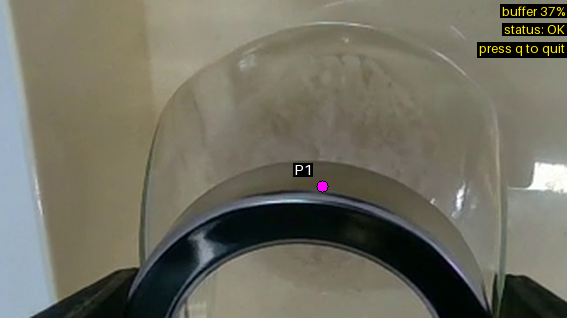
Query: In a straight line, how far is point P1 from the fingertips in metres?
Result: I estimate 0.044m.
